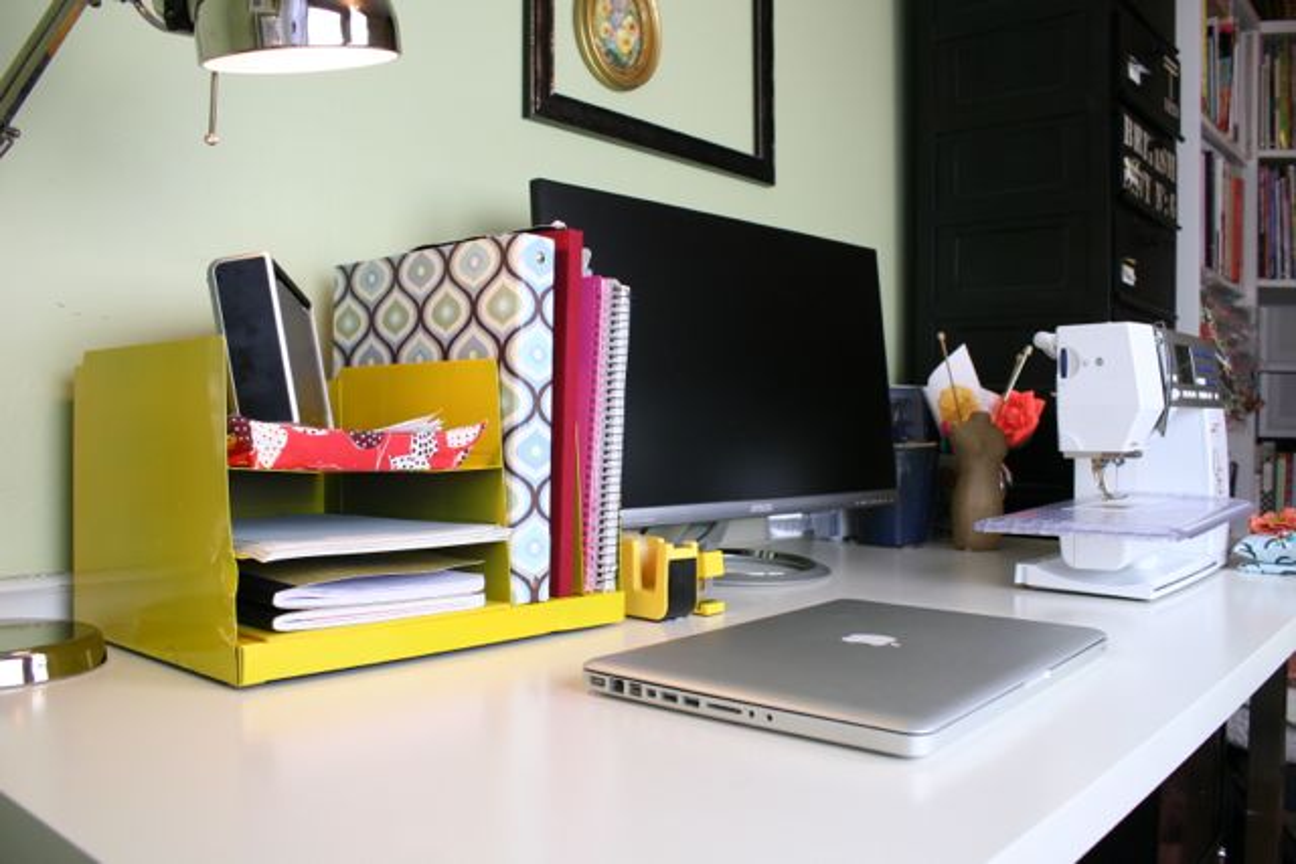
Comparing how far the laptop lid at <853, 672> and the black computer monitor at <738, 363> are from the camera, the farther is the black computer monitor.
At its longest, the patterned folder at <472, 326> measures roughly 1 ft.
Measured from the camera, the farther of the vase with flowers at <981, 440> and the patterned folder at <472, 326> is the vase with flowers.
